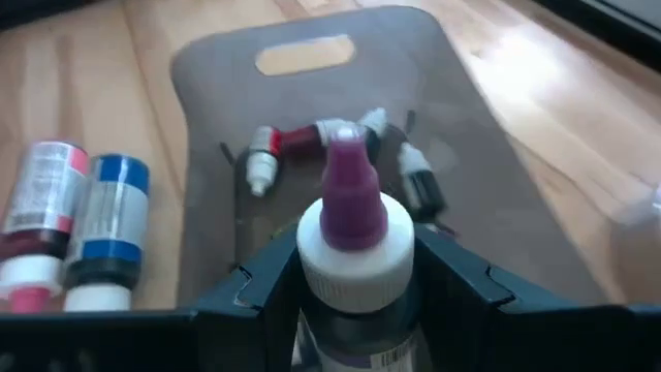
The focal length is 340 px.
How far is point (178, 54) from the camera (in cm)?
30.6
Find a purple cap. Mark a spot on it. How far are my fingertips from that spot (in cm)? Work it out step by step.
Where the fingertips would meet: pixel (362, 243), depth ≈ 10.9 cm
Purple cap: pixel (354, 215), depth ≈ 7.4 cm
Ahead = object depth - fingertip depth = 7.4 - 10.9 = -3.5 cm
Right of the fingertips ≈ -0.5 cm
Down from the fingertips ≈ -1.2 cm
Distance = √(ahead² + right² + down²) = √((-3.5)² + (-0.5)² + (-1.2)²) = 3.7 cm
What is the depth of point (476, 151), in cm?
22.2
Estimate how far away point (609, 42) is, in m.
0.27
